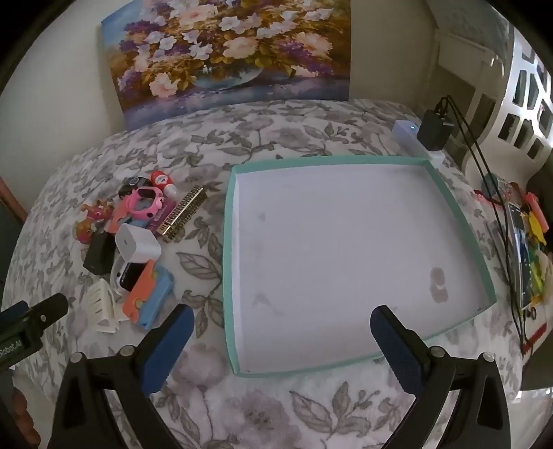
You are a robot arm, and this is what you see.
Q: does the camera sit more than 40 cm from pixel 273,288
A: No
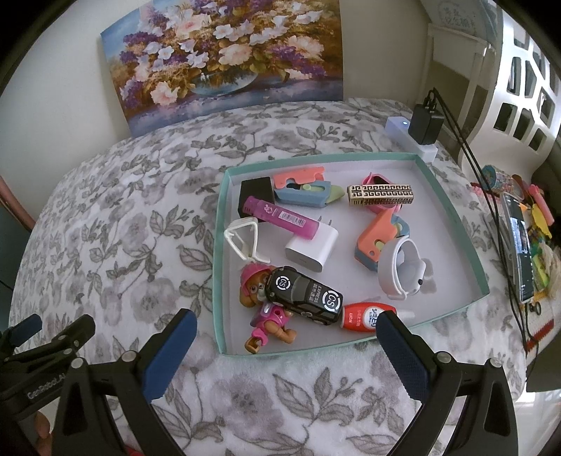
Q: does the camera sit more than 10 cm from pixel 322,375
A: Yes
